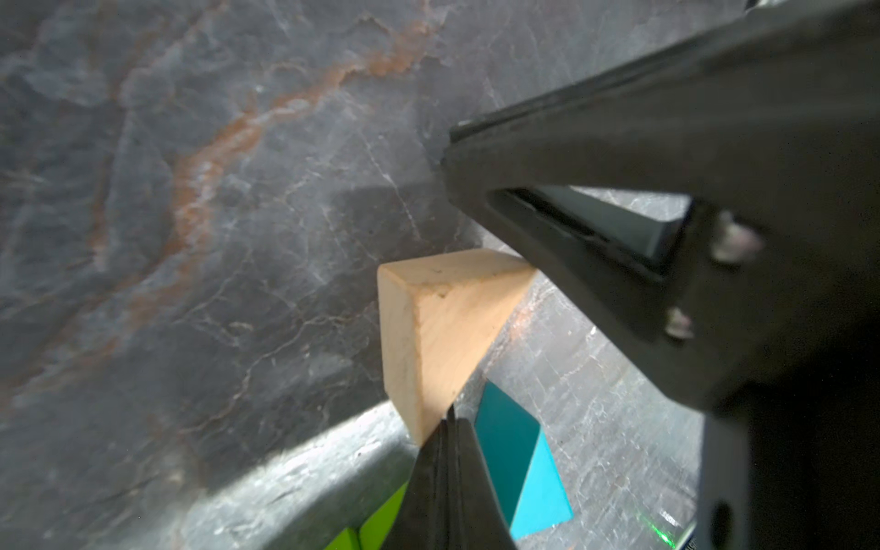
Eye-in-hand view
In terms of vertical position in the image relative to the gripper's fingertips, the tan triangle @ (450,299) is further up.
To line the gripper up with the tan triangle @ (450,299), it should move 0 cm to the right and 5 cm up.
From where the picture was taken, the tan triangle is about 8 cm away.
